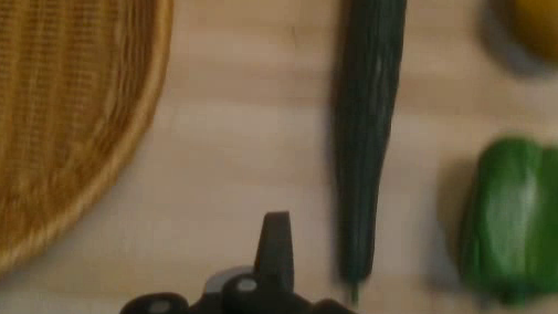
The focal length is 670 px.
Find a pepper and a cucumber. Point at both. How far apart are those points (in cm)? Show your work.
Pepper: pixel (527, 220), depth ≈ 35.9 cm
Cucumber: pixel (376, 60), depth ≈ 39.5 cm
Gap in the image plane ≈ 11.8 cm
Depth gap = 39.5 - 35.9 = 3.6 cm
Distance = √(gap in the image plane² + depth gap²) = √(11.8² + 3.6²) = 12.3 cm
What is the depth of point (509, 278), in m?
0.35
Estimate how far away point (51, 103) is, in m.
0.41
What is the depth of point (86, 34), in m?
0.42
